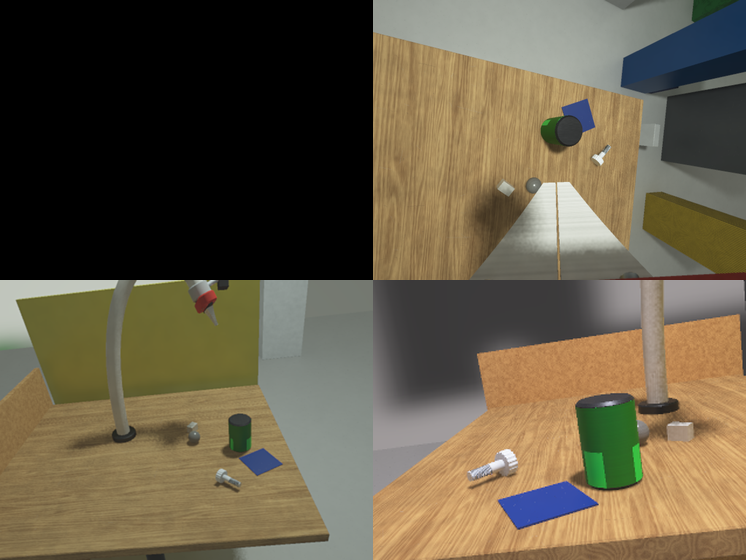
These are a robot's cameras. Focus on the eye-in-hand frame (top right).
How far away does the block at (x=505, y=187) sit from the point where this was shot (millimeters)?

432 mm

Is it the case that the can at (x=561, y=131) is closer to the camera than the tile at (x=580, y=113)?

Yes

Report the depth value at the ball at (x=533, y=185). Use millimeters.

447 mm

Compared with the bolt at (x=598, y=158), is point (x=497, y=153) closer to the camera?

Yes

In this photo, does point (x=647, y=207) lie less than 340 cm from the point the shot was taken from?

Yes

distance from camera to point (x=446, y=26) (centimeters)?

110.4 cm

